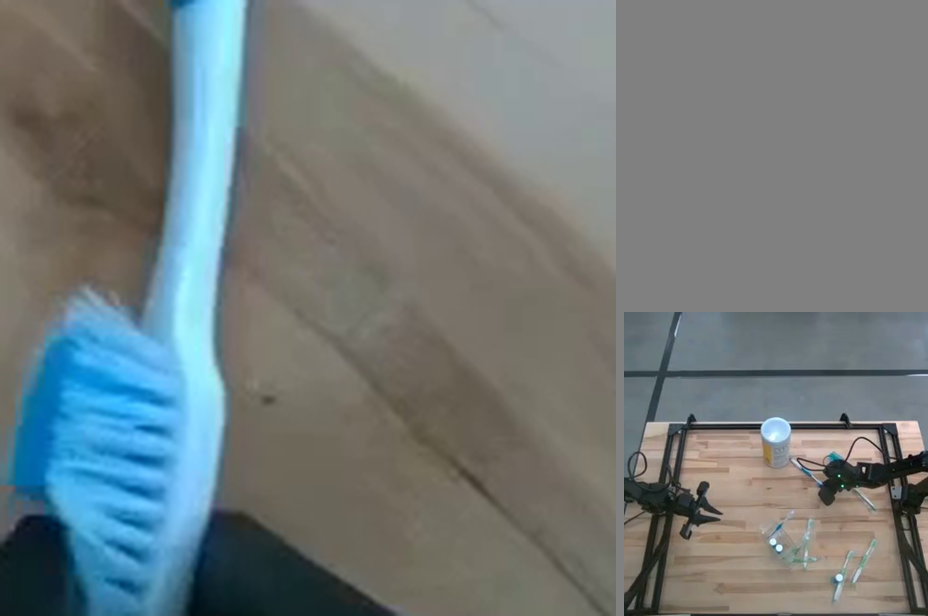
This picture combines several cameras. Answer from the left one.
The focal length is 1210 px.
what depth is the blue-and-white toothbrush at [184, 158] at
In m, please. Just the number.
0.117
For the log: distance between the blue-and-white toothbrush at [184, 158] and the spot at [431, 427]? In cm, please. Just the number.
3.4
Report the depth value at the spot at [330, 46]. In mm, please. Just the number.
125
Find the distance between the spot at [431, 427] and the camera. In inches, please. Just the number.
4.5
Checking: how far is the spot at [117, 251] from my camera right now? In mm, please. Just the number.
119
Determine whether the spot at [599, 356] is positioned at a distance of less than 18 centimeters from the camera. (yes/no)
yes
